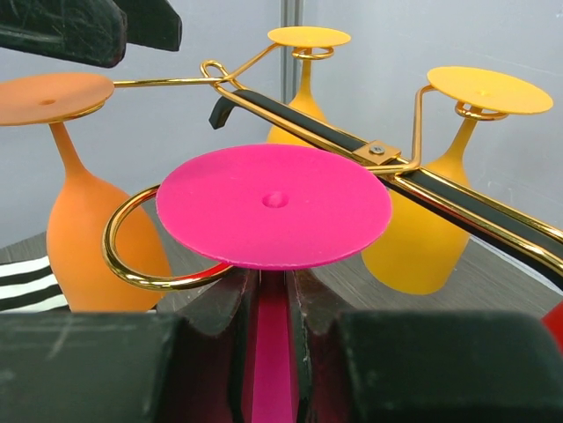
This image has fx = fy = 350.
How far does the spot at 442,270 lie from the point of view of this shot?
The depth of the spot at 442,270 is 27.7 cm.
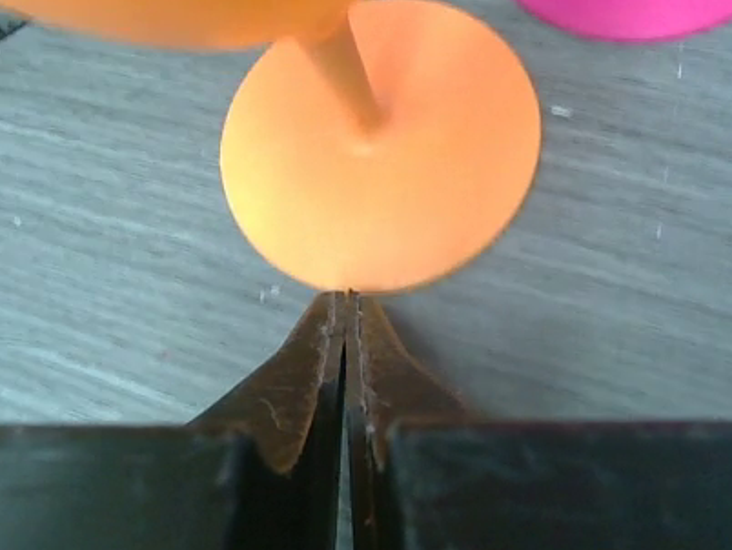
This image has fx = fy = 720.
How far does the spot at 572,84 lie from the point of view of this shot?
The depth of the spot at 572,84 is 15.7 cm.
